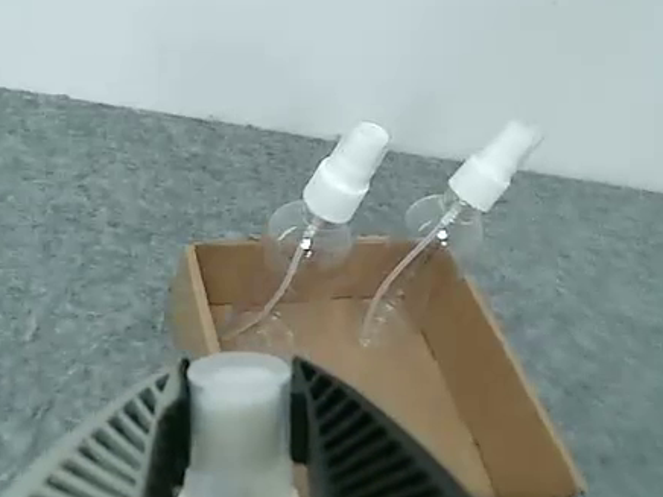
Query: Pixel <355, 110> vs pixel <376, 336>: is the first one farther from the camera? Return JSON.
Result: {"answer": true}
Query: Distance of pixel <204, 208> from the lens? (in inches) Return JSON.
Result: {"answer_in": 16.4}
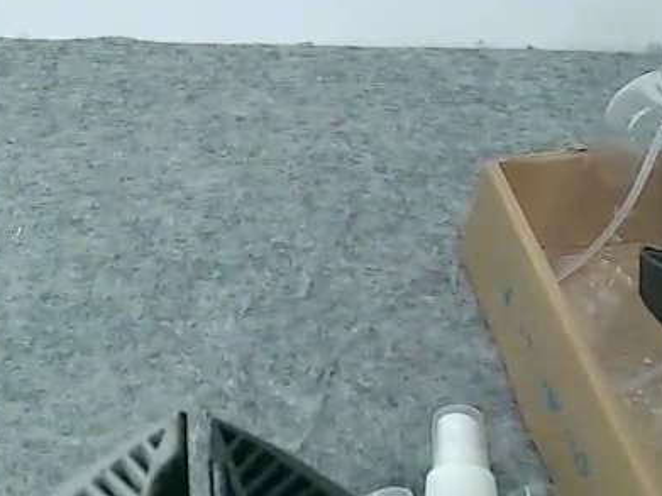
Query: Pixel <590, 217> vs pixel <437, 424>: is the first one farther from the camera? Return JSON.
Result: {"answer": true}
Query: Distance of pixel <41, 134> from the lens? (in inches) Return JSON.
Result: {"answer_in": 17.9}
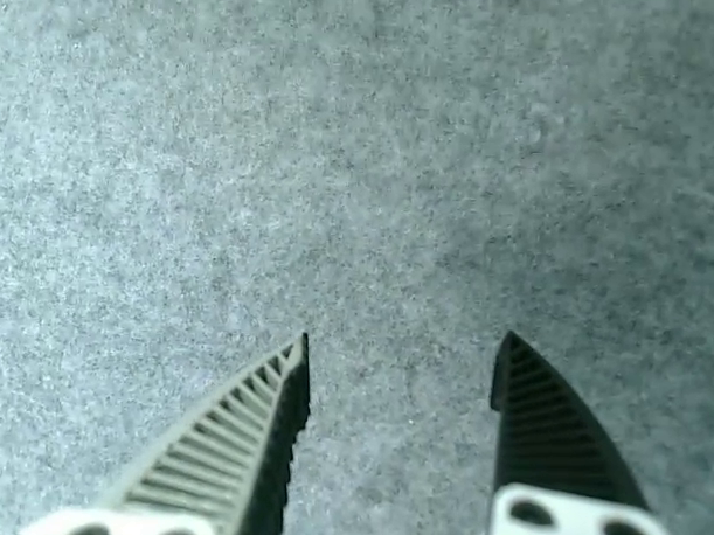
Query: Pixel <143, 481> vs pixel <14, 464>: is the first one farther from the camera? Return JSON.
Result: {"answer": false}
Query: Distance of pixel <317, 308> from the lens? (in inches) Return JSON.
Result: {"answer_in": 8.6}
